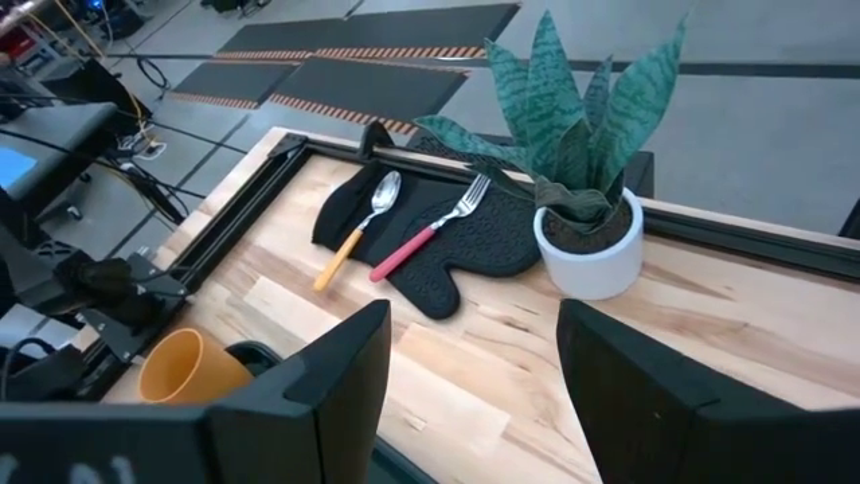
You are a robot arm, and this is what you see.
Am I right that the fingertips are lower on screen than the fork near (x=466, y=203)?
yes
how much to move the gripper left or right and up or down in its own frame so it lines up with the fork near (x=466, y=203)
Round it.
right: 0.03 meters, down: 0.09 meters
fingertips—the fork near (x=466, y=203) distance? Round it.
0.44 meters
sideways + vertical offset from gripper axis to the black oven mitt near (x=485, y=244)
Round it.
right: 0.05 meters, down: 0.12 meters
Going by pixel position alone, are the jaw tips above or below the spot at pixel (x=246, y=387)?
above
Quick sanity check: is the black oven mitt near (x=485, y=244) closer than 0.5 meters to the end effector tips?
yes
